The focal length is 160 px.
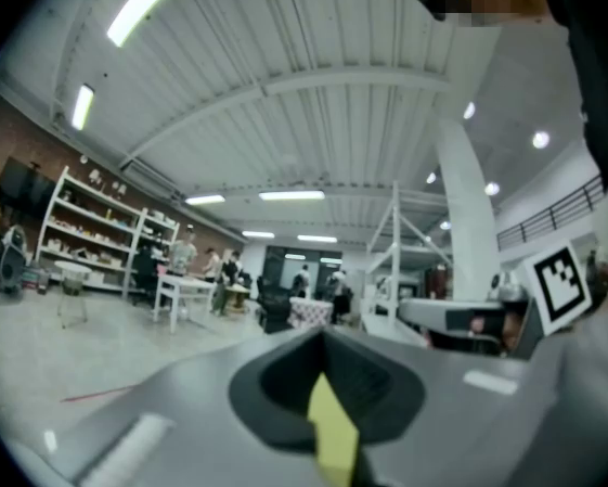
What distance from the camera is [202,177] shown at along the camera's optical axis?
3.172 m

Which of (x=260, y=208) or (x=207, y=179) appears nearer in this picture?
(x=207, y=179)

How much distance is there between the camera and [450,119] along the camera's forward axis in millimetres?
950

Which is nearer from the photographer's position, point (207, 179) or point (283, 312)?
point (283, 312)

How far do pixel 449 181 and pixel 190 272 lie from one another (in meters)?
5.764

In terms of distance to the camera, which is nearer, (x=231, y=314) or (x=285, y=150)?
(x=285, y=150)

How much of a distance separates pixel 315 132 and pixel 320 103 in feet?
1.364

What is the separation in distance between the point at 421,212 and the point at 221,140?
2810 mm

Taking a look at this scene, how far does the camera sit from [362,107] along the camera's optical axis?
1.381 meters

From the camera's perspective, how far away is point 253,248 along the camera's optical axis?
17.929 ft

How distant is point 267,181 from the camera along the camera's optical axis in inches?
122.49

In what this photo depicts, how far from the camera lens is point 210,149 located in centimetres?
233.0

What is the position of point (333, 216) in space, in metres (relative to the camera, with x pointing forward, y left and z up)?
(4.183, -0.759, 0.714)

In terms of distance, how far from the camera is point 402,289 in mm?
1246

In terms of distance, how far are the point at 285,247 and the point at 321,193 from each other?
125.18 inches

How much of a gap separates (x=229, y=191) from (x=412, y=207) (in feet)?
11.895

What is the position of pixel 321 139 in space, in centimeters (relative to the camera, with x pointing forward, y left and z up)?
(193.3, -20.6, 137.1)

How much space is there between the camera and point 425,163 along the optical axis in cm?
181.4

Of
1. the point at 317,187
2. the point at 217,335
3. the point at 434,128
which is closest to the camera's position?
the point at 434,128

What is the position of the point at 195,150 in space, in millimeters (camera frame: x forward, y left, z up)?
(2358, 1883, 1594)

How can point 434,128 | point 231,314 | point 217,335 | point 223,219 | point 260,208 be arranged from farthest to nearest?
point 223,219
point 260,208
point 231,314
point 217,335
point 434,128

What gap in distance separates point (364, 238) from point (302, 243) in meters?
2.038

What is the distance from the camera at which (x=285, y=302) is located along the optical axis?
244.9cm
